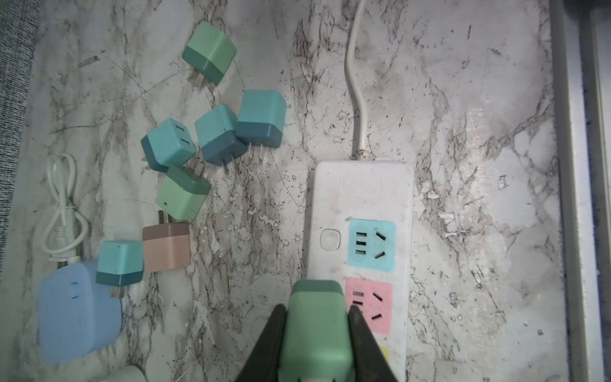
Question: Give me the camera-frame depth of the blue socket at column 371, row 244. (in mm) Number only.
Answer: 163

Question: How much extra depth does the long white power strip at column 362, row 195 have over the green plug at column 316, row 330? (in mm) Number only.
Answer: 90

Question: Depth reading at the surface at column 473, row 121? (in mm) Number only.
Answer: 178

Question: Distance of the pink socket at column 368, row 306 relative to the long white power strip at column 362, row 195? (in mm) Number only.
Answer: 78

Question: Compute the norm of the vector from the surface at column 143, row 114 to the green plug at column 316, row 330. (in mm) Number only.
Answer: 340

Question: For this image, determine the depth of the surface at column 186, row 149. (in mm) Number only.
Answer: 237

